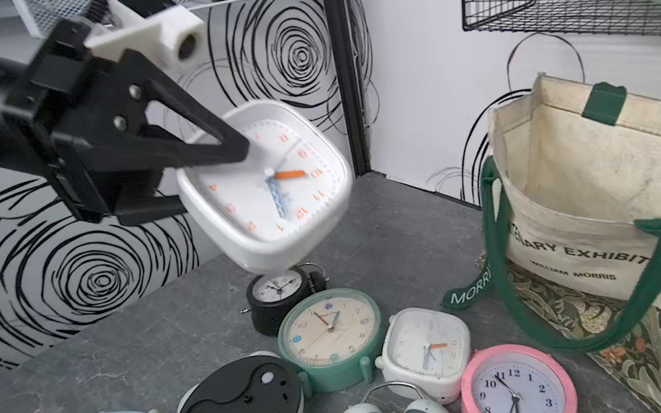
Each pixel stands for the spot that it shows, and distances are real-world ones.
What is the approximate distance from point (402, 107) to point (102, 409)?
0.669m

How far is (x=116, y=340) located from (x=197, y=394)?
0.250 meters

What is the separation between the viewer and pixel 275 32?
30.96 inches

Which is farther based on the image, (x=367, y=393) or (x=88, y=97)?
(x=367, y=393)

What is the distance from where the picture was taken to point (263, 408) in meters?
0.384

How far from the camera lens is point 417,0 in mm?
707

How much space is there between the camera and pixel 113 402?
1.662 ft

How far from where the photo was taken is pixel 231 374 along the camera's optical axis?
1.397ft

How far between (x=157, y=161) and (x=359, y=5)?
69.7 centimetres

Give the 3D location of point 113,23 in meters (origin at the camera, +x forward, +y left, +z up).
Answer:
(0.289, 0.133, 0.106)

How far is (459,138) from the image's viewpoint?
0.734 m

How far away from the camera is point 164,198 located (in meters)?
0.282

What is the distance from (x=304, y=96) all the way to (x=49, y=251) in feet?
1.588

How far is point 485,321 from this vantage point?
47.0 centimetres

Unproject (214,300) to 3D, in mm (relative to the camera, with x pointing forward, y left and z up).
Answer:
(632, 168, -133)

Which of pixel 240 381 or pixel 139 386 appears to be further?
pixel 139 386

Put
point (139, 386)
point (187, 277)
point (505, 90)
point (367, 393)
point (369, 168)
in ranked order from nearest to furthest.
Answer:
point (367, 393) → point (139, 386) → point (505, 90) → point (187, 277) → point (369, 168)

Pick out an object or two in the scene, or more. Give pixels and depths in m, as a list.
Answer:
- pink clock (517, 408): 0.339 m
